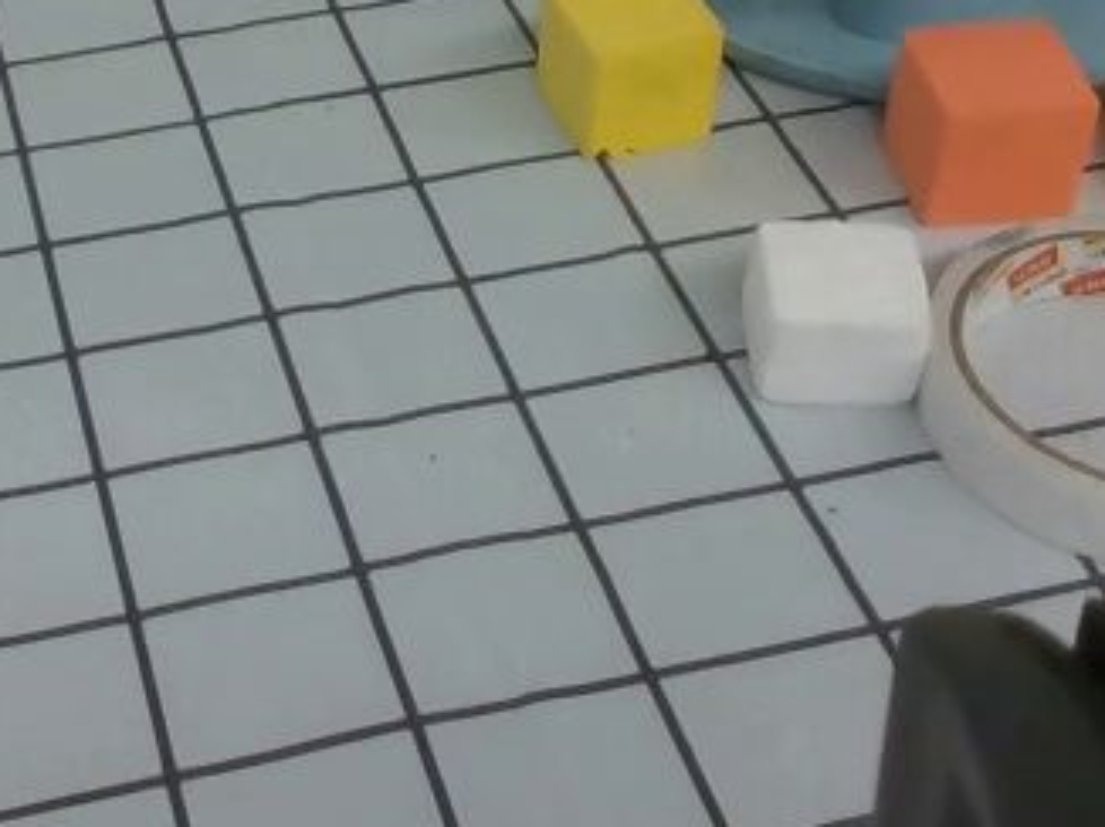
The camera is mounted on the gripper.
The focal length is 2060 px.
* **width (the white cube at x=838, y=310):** 0.038 m
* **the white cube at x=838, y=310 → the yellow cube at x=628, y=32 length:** 0.099 m
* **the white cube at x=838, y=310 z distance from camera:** 0.442 m
